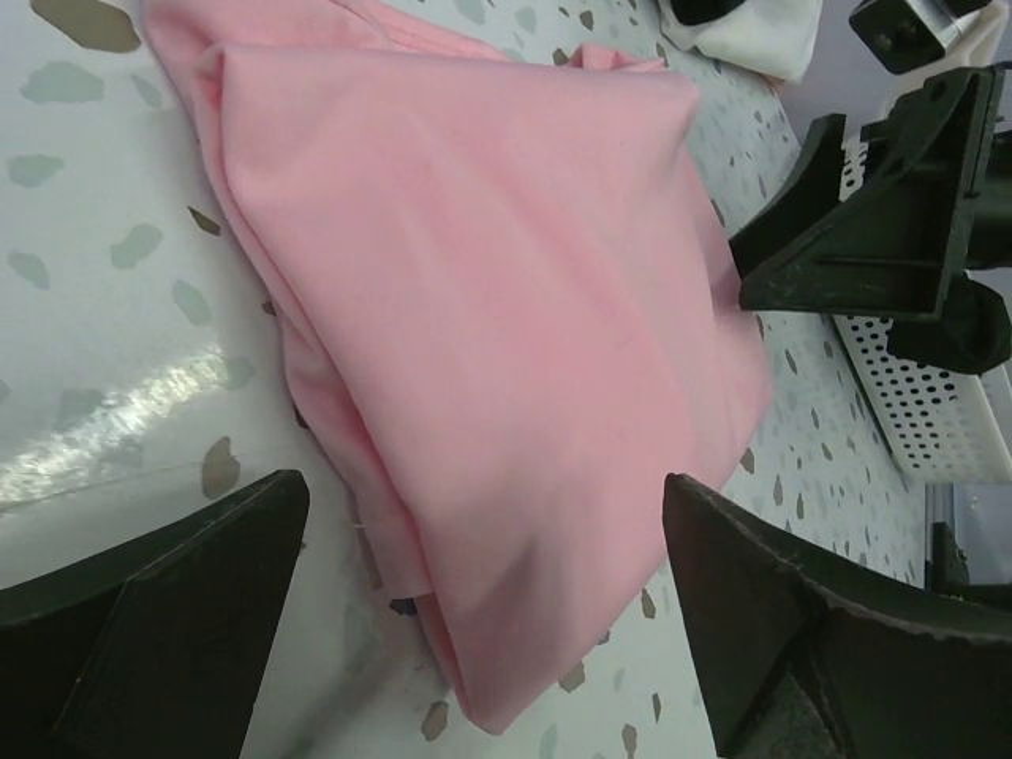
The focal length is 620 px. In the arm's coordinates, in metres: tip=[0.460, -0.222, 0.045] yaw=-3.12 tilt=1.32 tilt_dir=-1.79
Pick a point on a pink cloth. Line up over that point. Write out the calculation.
Pink cloth: at (479, 233)
Going straight down, the gripper lands at: (458, 492)
Error right in the image ≈ 0.001 m
Error up in the image ≈ 0.075 m
Image right, in the arm's axes = (cos(yaw), sin(yaw)) = (cos(-3.12), sin(-3.12)) = (-1.000, -0.022)
Image up, in the arm's axes = (-sin(yaw), cos(yaw)) = (0.022, -1.000)
Move = error right · image right + error up · image up = 0.001 · (-1.000, -0.022) + 0.075 · (0.022, -1.000) = (0.001, -0.075) m
New position = tip + move = (0.460, -0.222) + (0.001, -0.075) = (0.461, -0.297) m
Length of the move = √(0.001² + (-0.075)²) = 0.075 m
Lined up before moving (within 0.02 m)? 0.075 ≥ 0.02, so no
